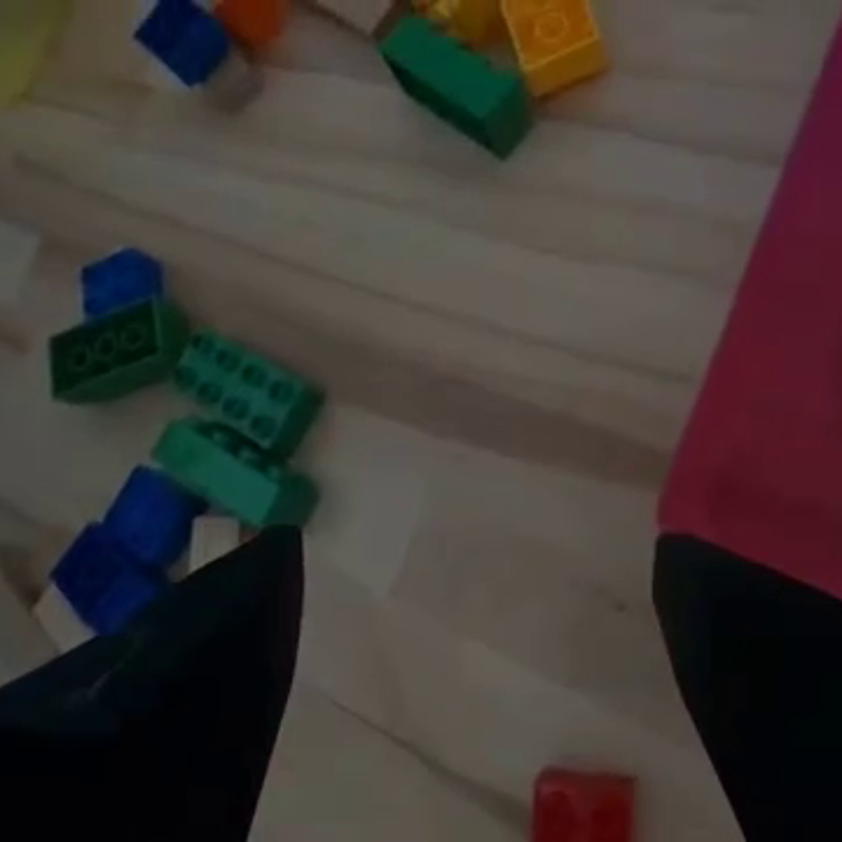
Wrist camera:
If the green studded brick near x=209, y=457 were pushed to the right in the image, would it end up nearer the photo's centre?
Yes.

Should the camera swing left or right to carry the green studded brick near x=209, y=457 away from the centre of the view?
Right.

